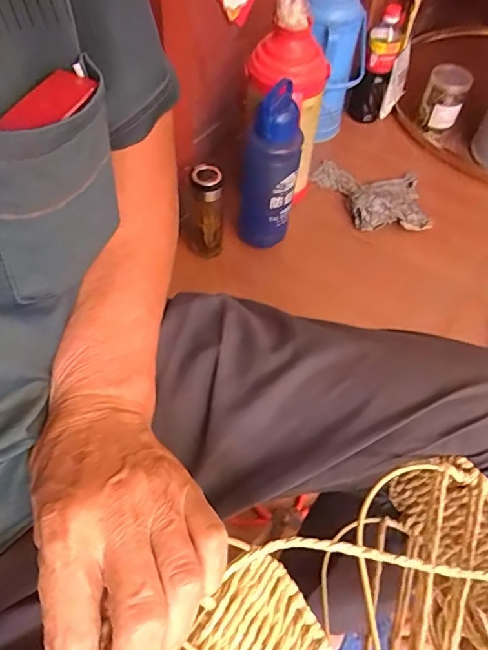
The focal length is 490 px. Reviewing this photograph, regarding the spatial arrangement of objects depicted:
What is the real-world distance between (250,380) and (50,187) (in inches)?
8.25

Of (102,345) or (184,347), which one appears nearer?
(102,345)

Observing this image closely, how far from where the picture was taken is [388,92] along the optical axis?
3.831 ft

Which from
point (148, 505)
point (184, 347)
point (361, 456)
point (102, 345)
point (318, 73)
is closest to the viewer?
point (148, 505)

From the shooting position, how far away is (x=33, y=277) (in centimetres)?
25.1

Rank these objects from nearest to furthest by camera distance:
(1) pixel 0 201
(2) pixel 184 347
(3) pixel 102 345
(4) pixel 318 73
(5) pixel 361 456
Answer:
(1) pixel 0 201 → (3) pixel 102 345 → (5) pixel 361 456 → (2) pixel 184 347 → (4) pixel 318 73

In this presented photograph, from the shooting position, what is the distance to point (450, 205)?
3.570 feet

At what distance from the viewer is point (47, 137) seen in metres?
0.205

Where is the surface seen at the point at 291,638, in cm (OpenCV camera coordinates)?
(2.5, 16.7, 26.2)

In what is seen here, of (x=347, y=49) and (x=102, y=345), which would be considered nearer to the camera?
(x=102, y=345)

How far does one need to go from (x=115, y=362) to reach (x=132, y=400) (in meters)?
0.027

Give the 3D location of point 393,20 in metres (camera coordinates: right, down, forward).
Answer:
(0.311, -0.635, 1.024)

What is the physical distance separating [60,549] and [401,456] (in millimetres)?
227

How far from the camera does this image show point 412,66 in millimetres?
1198

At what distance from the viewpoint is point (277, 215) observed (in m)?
0.932

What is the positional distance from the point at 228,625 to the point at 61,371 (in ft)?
0.568

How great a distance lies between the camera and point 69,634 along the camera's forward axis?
8.27 inches

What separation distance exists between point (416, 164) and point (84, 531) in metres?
1.230

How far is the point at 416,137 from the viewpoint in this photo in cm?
121.0

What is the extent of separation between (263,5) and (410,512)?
3.247ft

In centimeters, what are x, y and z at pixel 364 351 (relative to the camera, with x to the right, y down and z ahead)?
(8.9, 2.0, 36.4)

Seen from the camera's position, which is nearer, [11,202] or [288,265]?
[11,202]

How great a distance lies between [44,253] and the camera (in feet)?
0.816
